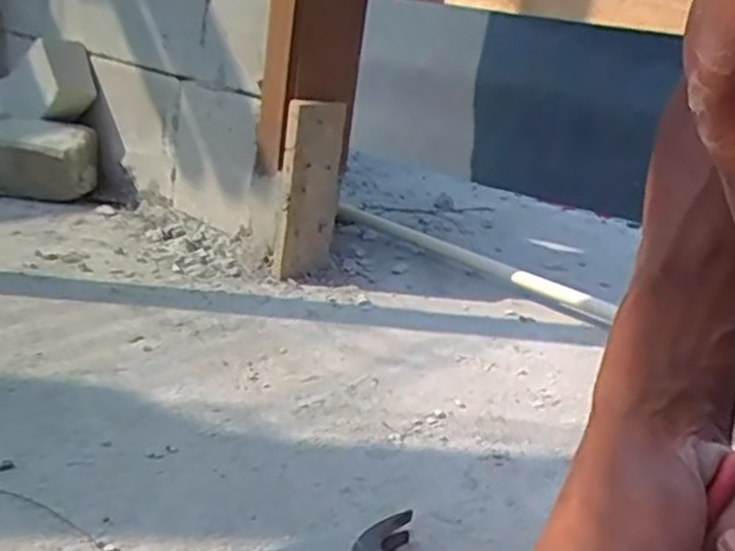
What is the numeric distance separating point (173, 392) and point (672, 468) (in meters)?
0.497

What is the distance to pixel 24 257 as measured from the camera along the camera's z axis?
914 millimetres

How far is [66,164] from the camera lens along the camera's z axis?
111.2 centimetres

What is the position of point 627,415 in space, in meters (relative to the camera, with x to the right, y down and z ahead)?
(0.098, 0.053, 0.282)

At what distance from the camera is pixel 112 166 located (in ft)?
3.789

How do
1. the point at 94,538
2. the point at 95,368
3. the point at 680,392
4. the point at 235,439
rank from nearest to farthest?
the point at 680,392, the point at 94,538, the point at 235,439, the point at 95,368

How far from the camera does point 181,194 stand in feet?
3.529

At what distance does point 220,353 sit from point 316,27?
418mm

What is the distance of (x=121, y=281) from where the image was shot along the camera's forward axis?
2.908ft

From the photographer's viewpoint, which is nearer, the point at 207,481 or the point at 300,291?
the point at 207,481

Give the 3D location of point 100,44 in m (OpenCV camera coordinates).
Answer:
(-0.417, -0.361, 1.163)

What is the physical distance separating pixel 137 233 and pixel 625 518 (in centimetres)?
90.5

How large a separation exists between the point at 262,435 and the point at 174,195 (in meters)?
0.558

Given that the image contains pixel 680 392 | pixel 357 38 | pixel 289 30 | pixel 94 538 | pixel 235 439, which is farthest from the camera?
pixel 357 38

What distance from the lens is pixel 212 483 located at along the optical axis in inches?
21.87

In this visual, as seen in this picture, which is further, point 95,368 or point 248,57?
point 248,57

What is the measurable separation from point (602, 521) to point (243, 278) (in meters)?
0.729

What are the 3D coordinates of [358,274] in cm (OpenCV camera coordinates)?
(-1.2, -0.1, 101.5)

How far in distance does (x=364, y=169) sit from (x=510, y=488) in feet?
3.656

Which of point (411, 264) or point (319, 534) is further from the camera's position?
point (411, 264)

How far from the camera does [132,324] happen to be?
0.777m

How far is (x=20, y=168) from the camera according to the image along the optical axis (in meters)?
1.118

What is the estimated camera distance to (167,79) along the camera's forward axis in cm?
106.3
